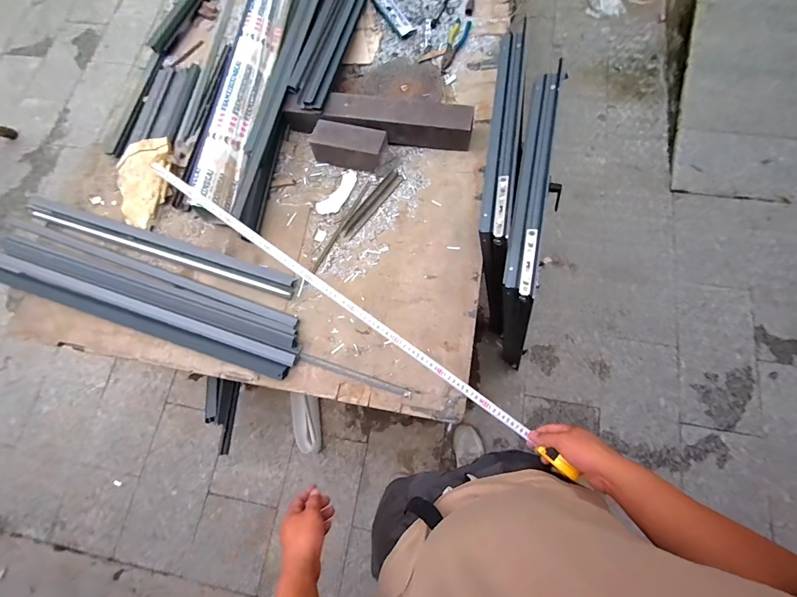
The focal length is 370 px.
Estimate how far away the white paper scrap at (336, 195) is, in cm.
101.3
